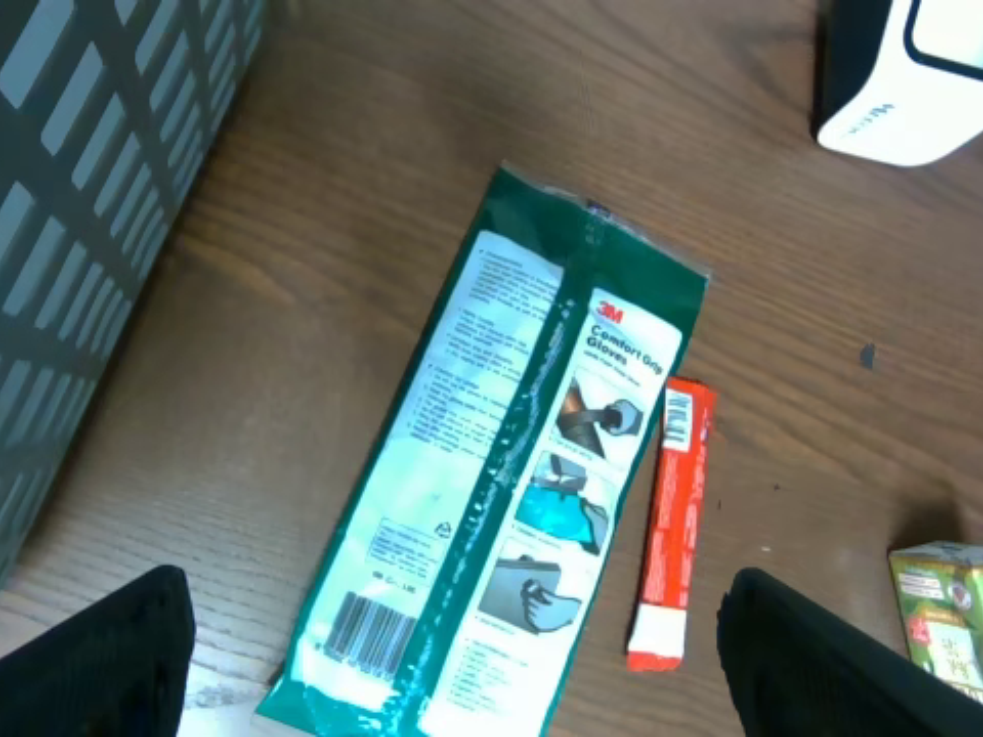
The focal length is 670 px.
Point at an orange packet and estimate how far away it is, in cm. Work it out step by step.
Pixel: (689, 398)
Edges: (653, 671), (691, 380)
Size in pixels = √((691 - 653)² + (671 - 380)²) = 293 px
True size ≈ 15.7 cm
Distance = focal length · true size / size in pixels = 670 · 15.7 / 293 = 35.9 cm
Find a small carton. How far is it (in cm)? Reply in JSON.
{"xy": [967, 584], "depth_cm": 34.3}
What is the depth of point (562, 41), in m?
0.391
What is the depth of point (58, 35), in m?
0.131
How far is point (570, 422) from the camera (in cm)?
34.6
